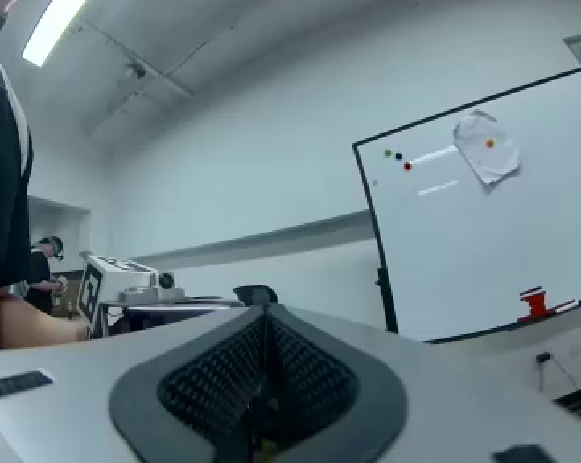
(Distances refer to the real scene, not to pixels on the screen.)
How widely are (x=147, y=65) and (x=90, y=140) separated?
63.23 inches

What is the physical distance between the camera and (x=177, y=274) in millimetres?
2067

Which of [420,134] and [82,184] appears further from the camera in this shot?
[82,184]

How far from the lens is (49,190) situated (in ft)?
6.698

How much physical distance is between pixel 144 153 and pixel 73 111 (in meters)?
0.953

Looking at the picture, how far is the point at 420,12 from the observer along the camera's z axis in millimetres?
1297

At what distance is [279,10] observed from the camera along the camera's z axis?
54.56 inches

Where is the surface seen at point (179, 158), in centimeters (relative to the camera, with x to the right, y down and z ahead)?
(-106.5, -68.4, 211.1)

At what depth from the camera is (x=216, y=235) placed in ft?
6.055

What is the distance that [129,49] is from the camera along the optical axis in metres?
1.426

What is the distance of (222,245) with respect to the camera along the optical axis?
184.7 centimetres

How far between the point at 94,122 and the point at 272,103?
216.8cm

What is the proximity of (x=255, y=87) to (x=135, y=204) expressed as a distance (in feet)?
5.807

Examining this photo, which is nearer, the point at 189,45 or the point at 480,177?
the point at 480,177

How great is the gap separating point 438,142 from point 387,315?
0.747 meters

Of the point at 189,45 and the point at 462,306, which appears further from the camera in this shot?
the point at 189,45

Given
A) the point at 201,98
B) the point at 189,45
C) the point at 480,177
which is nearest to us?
the point at 480,177

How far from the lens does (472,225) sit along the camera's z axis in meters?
0.830

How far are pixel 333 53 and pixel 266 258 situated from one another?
1630 mm

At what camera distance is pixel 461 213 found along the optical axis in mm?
854

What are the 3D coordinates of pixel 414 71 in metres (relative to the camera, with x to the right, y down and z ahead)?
(0.850, -1.030, 1.318)

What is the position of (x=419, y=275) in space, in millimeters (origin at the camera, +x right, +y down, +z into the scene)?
(507, 184, 918)

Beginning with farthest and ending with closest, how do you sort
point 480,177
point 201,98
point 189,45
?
point 201,98, point 189,45, point 480,177
